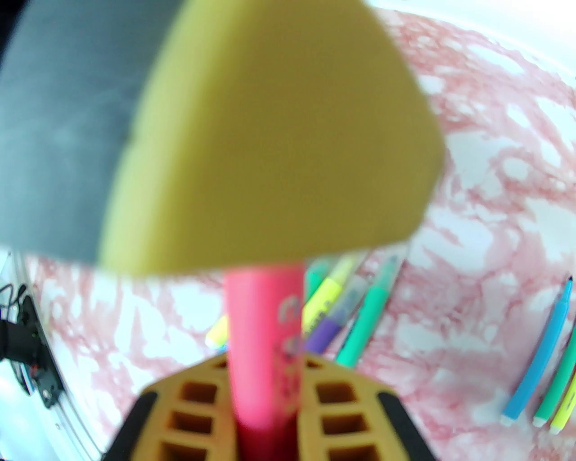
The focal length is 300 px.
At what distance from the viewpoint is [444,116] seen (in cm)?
23.9

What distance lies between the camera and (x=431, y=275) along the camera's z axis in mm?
189

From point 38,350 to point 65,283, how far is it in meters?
0.117

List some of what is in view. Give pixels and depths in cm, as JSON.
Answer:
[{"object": "pink barrel", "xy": [265, 342], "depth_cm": 4.9}]

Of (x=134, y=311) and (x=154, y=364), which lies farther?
(x=134, y=311)

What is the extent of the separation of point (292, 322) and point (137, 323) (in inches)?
10.51

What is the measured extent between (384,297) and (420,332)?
0.126ft

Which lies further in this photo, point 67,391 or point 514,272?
point 67,391

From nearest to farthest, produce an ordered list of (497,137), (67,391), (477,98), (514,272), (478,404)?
(478,404)
(514,272)
(497,137)
(477,98)
(67,391)

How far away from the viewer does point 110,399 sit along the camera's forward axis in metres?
0.234

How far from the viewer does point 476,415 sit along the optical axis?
0.417ft

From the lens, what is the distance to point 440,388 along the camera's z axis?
15.0 centimetres

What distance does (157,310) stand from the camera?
0.855 ft

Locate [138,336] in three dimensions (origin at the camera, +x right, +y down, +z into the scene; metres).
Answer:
(-0.128, 0.116, 0.256)

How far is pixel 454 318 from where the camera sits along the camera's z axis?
0.553 ft

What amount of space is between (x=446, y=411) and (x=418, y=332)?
0.066 meters

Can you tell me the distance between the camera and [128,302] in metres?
0.278

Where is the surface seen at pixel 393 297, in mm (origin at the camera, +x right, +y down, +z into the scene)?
(87, 56, 194)
